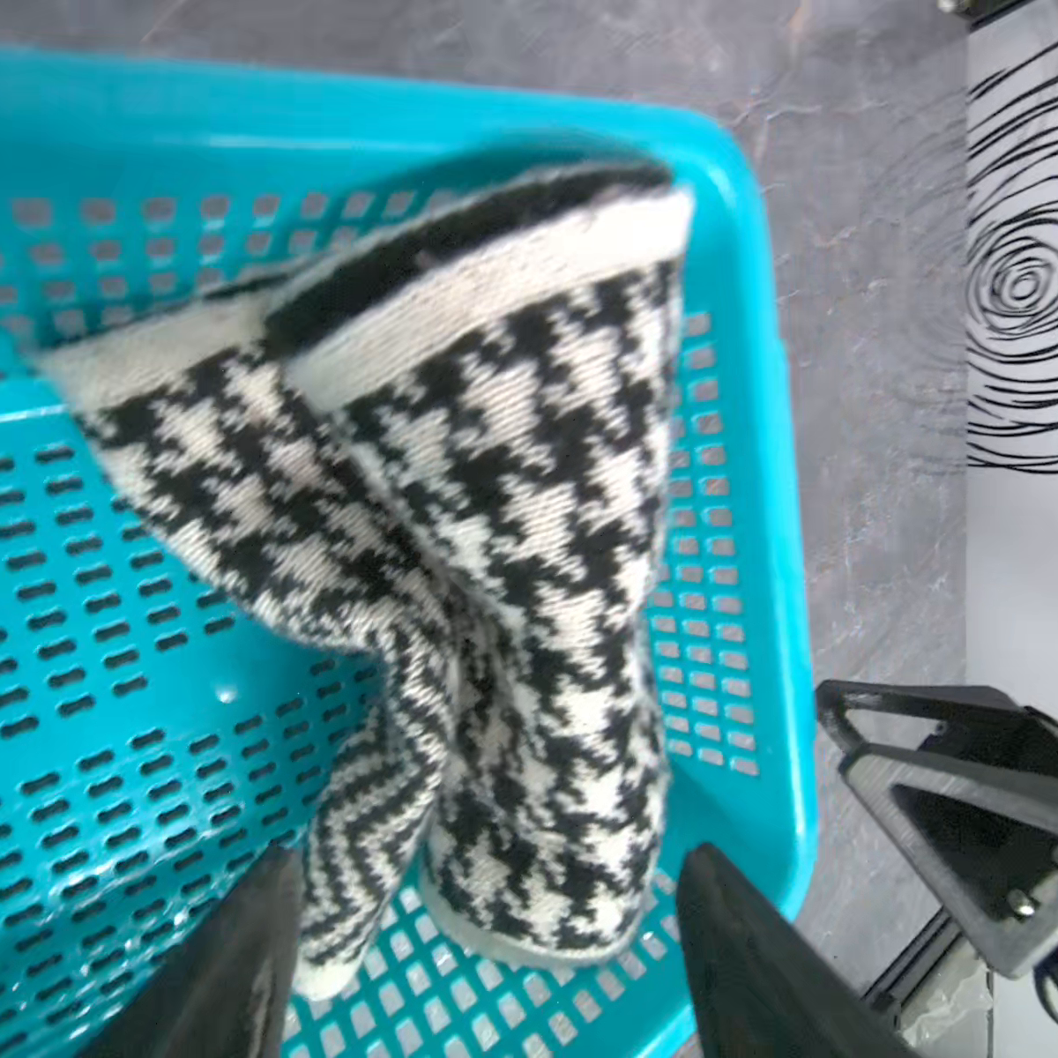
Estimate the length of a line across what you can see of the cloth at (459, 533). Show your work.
Physical span ~ 20.5 cm
Edge pixels: (352, 245), (616, 951)
Span in pixels = sqrt((616 - 352)**2 + (951 - 245)**2) = 754 px
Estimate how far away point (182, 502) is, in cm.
16.1
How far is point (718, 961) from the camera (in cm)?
8.0
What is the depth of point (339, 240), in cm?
14.7
